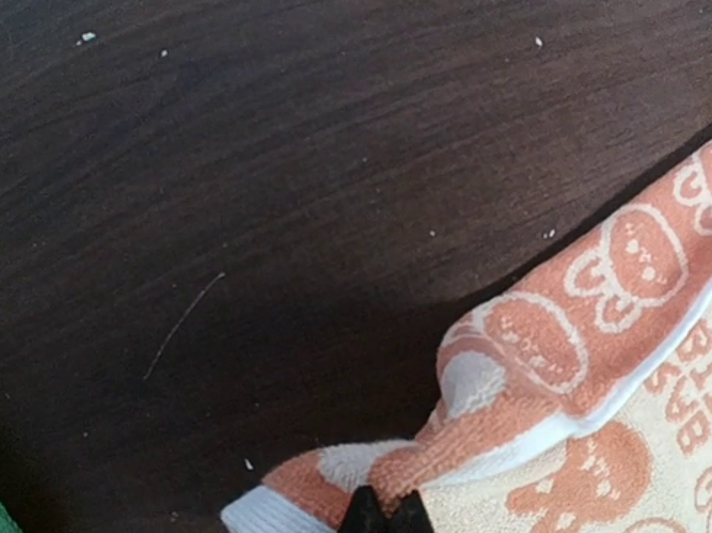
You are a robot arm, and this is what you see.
Pick the nearer of point (74, 507) and point (677, 47).
Answer: Point (74, 507).
Less than 4 inches between the lens and point (143, 10)? (Y/N)
Answer: N.
How far off is point (603, 34) from whoever took this picture, in inches?
Answer: Approximately 9.5 inches.
At what distance from the camera does point (217, 245) appear, in inches?
Answer: Approximately 7.8 inches.
Distance of point (2, 92) from the lens, in inches?
Answer: Approximately 8.6 inches.
